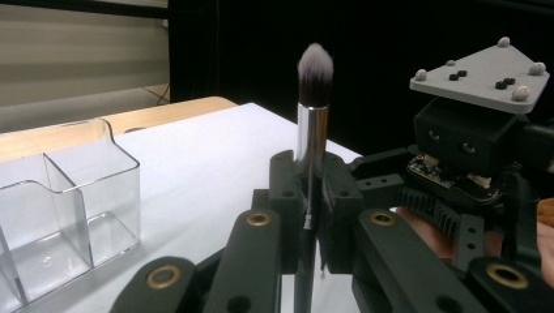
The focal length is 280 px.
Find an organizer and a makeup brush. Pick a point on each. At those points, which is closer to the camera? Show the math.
Organizer: at (69, 188), depth ≈ 17.9 cm
Makeup brush: at (316, 61), depth ≈ 7.5 cm
Depths: 7.5 < 17.9
Closer to the camera: makeup brush
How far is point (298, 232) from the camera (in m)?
0.079
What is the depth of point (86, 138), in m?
0.227
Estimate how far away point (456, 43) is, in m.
0.790
